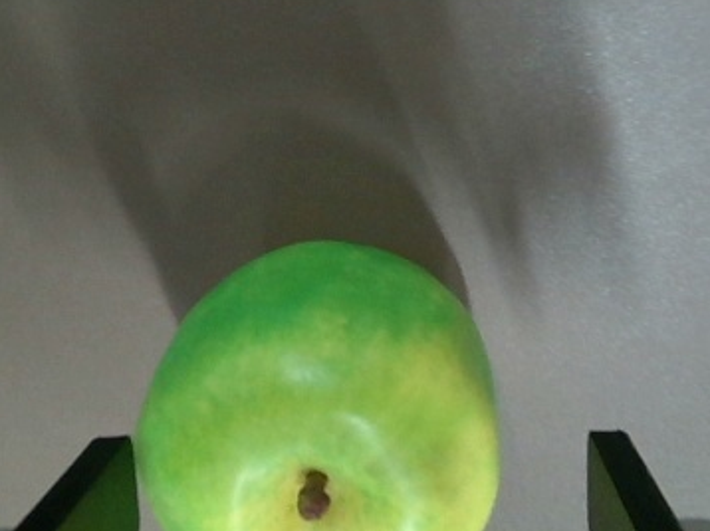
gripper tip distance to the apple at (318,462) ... 23 mm
